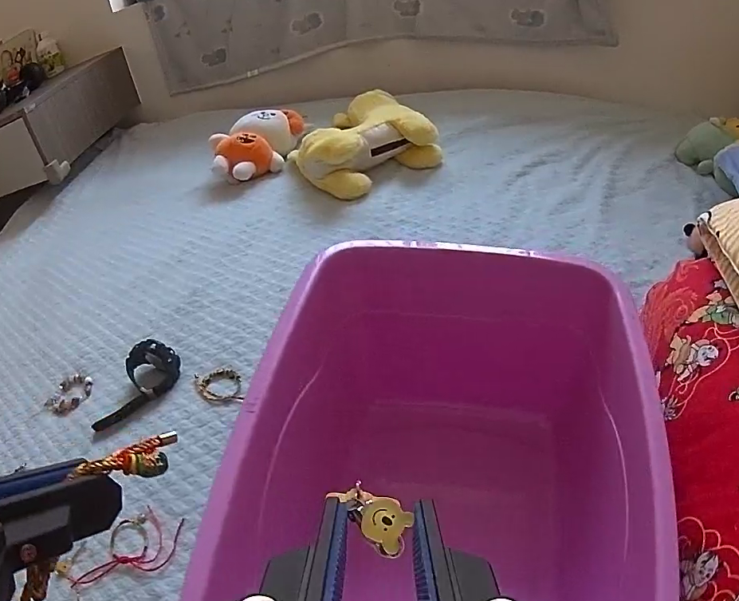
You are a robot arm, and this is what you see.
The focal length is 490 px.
How far does the small yellow bear charm at 384,520 lie from the point of view of this shot?
Answer: 12 cm
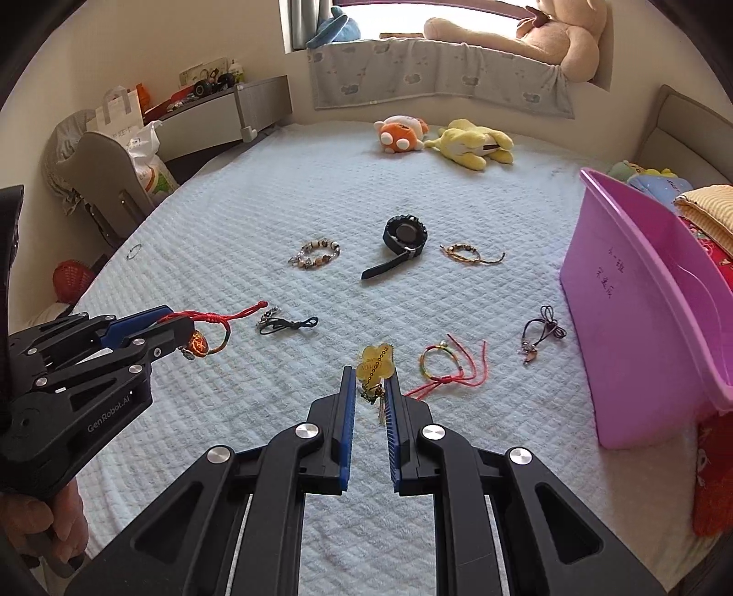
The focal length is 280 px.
How far does point 434,115 lie from the point of view of this shot?
Answer: 94 cm
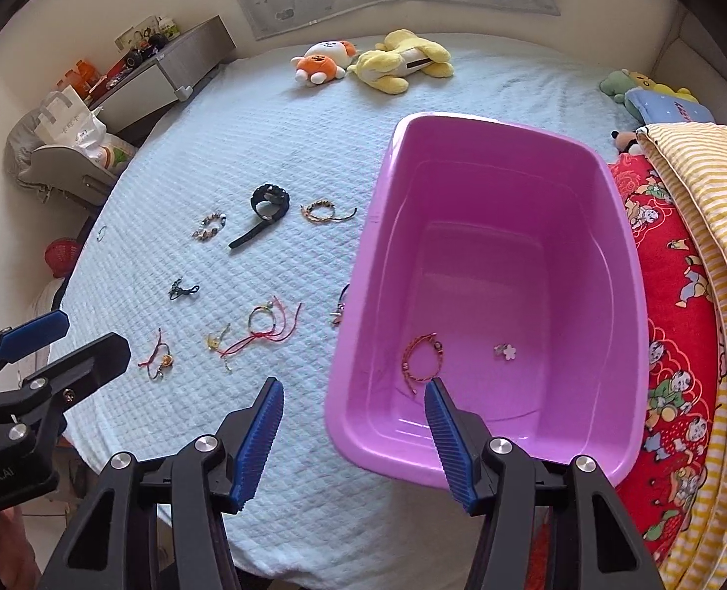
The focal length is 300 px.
How far does the small flower charm at 506,351 lie from the point of view of this shot?
Answer: 35 cm
